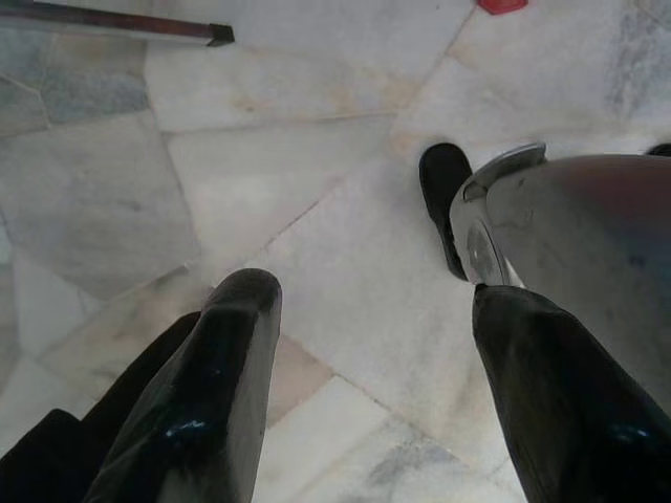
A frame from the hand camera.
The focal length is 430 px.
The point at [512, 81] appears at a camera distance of 57.4 cm.
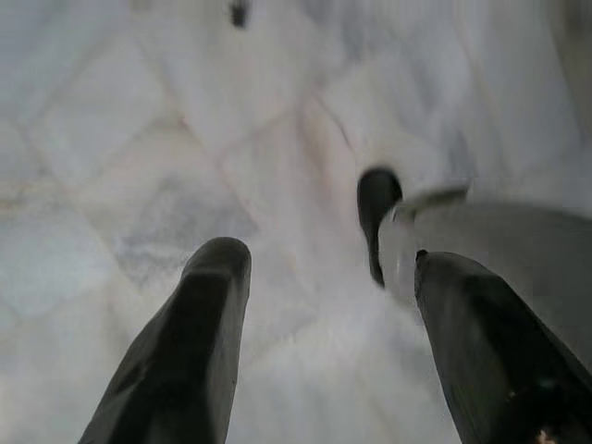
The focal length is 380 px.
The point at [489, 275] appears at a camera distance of 7.9 cm.
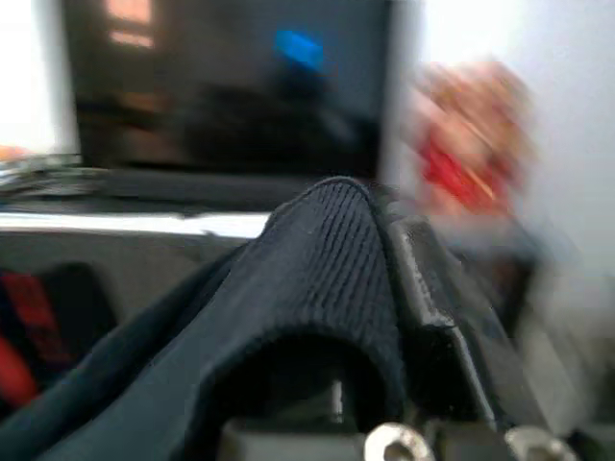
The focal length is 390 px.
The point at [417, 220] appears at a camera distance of 6.7 cm.
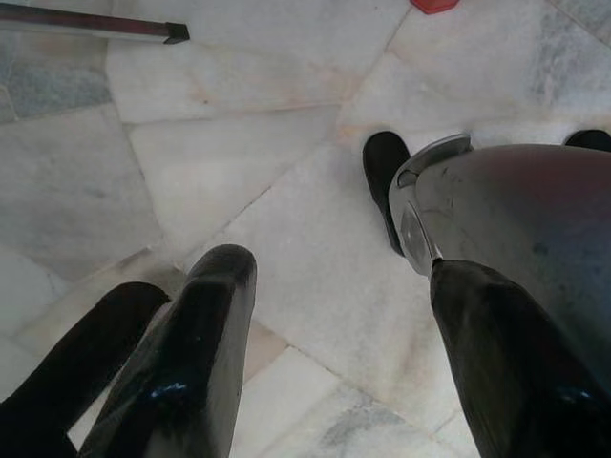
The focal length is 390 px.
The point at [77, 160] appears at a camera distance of 66.0 cm.
